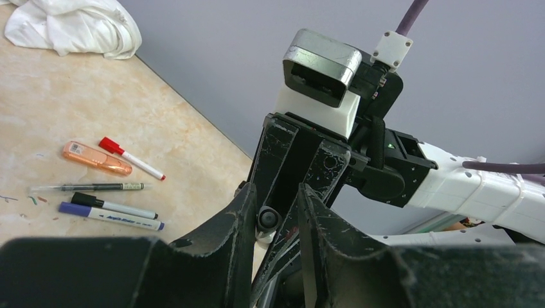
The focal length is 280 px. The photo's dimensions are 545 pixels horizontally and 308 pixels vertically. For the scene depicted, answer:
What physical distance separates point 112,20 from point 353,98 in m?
0.511

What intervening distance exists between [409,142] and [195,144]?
1.287 ft

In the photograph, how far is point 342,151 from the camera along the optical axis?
182 mm

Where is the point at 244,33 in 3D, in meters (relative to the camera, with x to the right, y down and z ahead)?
(-0.070, -0.261, 0.596)

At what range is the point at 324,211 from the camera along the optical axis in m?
0.102

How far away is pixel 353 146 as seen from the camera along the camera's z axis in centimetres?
27.5

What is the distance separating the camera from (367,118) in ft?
0.858

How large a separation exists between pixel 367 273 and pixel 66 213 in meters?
0.386

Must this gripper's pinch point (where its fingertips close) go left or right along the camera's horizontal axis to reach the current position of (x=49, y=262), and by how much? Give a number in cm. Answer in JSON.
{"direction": "left", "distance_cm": 2.8}

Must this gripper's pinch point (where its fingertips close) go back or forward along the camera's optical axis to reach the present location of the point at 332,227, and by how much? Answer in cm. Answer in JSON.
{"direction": "back", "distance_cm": 6.2}

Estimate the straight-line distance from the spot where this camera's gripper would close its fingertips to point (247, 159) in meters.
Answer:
0.491

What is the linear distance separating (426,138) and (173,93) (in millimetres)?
558

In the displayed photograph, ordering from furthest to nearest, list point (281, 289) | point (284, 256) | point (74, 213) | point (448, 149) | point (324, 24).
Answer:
point (448, 149) → point (324, 24) → point (281, 289) → point (74, 213) → point (284, 256)

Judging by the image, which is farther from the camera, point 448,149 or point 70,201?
point 448,149

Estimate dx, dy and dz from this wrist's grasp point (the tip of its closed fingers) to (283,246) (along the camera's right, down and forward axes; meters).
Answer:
(0.004, 0.041, 0.032)

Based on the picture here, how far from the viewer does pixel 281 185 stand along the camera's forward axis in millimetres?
193

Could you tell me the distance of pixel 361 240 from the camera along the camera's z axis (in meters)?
0.074

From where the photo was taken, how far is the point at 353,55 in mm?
158

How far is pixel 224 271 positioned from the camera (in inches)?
2.47

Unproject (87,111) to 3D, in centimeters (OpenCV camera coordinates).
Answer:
(-29.3, -6.6, 42.4)

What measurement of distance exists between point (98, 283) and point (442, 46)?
0.631 meters

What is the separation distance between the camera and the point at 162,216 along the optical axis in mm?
404

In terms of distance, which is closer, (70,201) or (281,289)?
(70,201)

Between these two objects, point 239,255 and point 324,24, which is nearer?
point 239,255

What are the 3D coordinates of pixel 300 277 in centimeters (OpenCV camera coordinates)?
(3.7, 19.8, 44.3)

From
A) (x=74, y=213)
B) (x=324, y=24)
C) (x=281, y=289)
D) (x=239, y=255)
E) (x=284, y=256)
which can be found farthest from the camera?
(x=324, y=24)

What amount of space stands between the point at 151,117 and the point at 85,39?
169 mm
